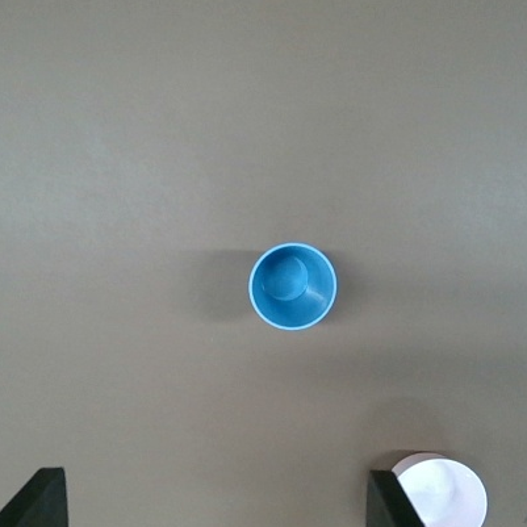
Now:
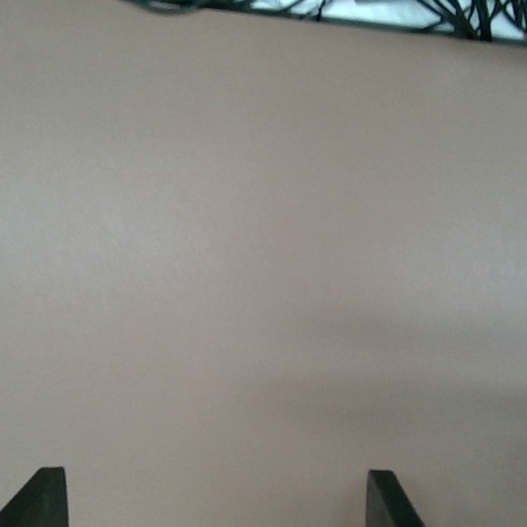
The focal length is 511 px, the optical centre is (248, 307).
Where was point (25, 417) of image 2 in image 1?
[20, 360]
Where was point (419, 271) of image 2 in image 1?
[427, 181]
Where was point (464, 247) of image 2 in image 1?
[475, 152]
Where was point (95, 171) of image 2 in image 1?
[70, 91]
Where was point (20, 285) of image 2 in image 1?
[2, 222]
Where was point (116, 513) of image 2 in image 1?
[122, 452]
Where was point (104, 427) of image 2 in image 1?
[103, 366]
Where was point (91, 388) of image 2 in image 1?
[86, 326]
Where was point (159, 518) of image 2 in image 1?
[167, 455]
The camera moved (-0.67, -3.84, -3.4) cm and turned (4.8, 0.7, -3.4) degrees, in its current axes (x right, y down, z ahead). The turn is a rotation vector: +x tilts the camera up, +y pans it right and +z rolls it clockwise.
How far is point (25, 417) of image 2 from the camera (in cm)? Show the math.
Same point in image 1: (20, 360)
Lens distortion: small
With the camera's turn undone = (20, 360) rotated by (-4.8, -0.7, 3.4) degrees = (6, 390)
Disparity in y = 390 - 417 = -27 px
Pixels from centre = 390 - 307 = 83 px
Depth = (focal length * move down - pixels from centre * move ahead) / disparity = (511 * (-3.84) - 83 * (-3.4)) / (-27) = (-1962.24 - (-282.2)) / (-27) = -1680.04 / (-27) = 62.2 cm
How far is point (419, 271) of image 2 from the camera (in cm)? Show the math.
Same point in image 1: (427, 181)
Lens distortion: small
With the camera's turn undone = (427, 181) rotated by (-4.8, -0.7, 3.4) degrees = (423, 236)
Disparity in y = 236 - 271 = -35 px
Pixels from centre = 236 - 307 = -71 px
Depth = (focal length * move down - pixels from centre * move ahead) / disparity = (511 * (-3.84) - (-71) * (-3.4)) / (-35) = (-1962.24 - 241.4) / (-35) = -2203.64 / (-35) = 63.0 cm
